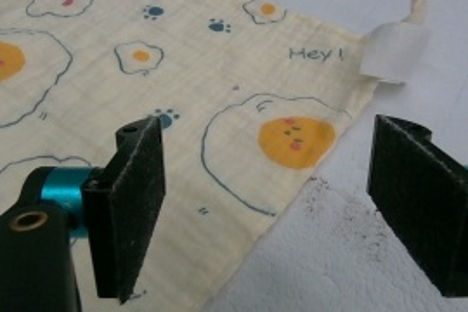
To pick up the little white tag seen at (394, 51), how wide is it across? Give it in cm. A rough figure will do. About 3 cm
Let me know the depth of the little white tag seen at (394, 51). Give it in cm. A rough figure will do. About 21 cm
